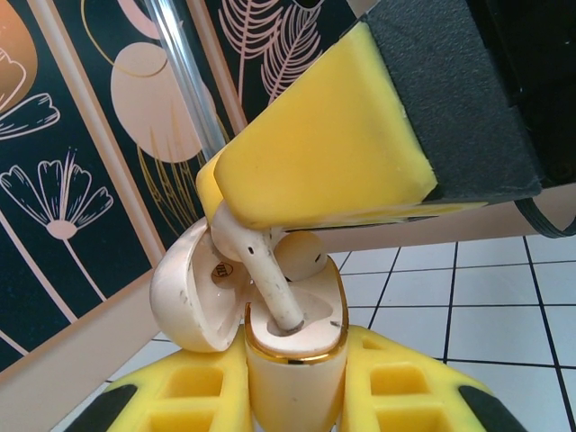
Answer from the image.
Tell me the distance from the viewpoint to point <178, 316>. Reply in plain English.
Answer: Estimated at 6.7 cm.
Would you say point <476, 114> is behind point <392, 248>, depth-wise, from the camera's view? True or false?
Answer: false
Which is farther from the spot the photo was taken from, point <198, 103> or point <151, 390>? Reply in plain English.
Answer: I think point <198, 103>.
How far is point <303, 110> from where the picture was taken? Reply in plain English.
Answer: Its depth is about 6.3 cm.
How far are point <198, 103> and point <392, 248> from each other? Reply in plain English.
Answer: Best guess: 52.9 cm.
